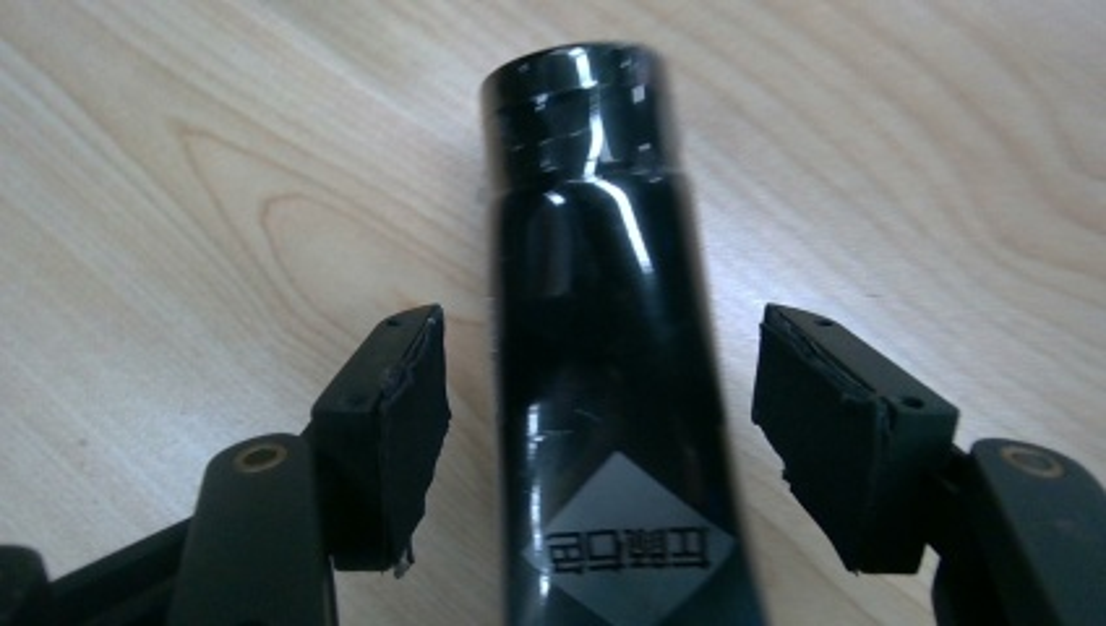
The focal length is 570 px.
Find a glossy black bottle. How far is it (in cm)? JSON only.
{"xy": [624, 546], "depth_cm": 9.7}
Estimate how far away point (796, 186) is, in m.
0.13
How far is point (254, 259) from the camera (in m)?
0.14
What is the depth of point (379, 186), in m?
0.14
